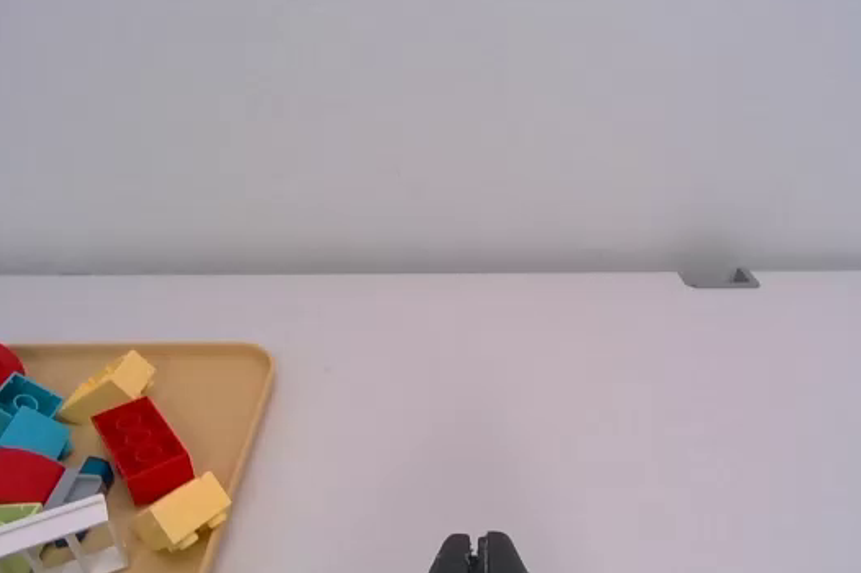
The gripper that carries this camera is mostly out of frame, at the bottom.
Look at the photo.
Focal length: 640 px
how far do I still have to push forward to be even with the smaller yellow block located at (169, 526)
I need it in mm. Answer: 149 mm
how far to the red block located at (151, 460) from the fingertips
I need it in mm. Answer: 290 mm
Tell me how far the end effector's fingertips are from the wooden tray located at (210, 388). I need it in mm. Answer: 366 mm
to reach the smaller yellow block located at (169, 526) do the jaws go right? Answer: no
